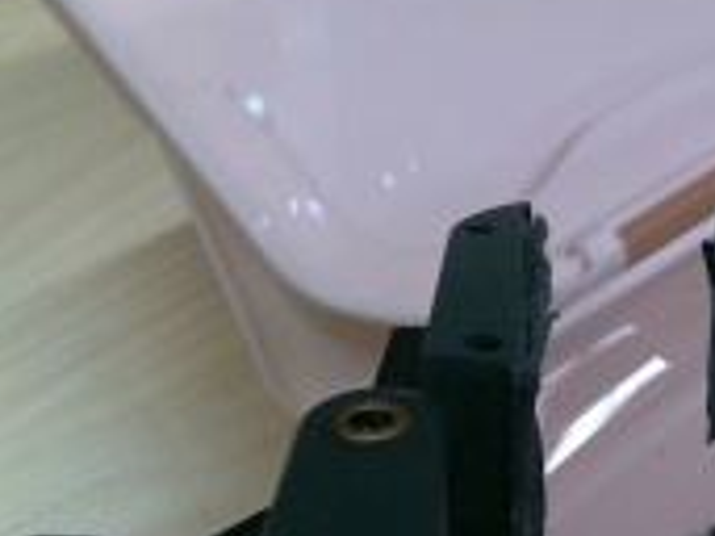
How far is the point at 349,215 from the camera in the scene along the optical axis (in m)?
0.18

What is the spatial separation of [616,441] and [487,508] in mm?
198

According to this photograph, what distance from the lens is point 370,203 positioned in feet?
0.62

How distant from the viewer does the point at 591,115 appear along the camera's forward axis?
0.660ft

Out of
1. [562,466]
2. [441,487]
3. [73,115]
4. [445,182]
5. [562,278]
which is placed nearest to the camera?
[441,487]

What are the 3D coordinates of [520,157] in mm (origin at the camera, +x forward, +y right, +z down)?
(196, 36, -24)

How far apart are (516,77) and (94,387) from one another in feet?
0.47

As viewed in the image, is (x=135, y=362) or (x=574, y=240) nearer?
(x=574, y=240)

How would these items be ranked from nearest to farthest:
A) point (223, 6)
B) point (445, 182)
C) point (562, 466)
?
point (445, 182) → point (223, 6) → point (562, 466)

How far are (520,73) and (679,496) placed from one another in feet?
0.44

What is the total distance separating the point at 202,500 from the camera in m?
0.25

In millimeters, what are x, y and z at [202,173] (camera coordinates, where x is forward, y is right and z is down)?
(162, -25, -16)

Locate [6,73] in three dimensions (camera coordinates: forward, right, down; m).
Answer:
(0.325, -0.112, -0.064)

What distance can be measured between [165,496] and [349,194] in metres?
0.11

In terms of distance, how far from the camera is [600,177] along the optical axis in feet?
0.57

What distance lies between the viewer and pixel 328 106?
0.668 feet

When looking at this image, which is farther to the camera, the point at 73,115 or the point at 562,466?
the point at 73,115

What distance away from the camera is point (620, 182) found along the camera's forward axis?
17.2cm

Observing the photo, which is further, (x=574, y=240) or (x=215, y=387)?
(x=215, y=387)

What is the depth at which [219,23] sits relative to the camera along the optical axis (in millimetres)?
216

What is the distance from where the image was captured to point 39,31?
13.26 inches

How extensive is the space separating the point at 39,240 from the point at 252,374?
0.08 meters

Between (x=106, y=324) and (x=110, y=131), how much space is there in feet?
0.23
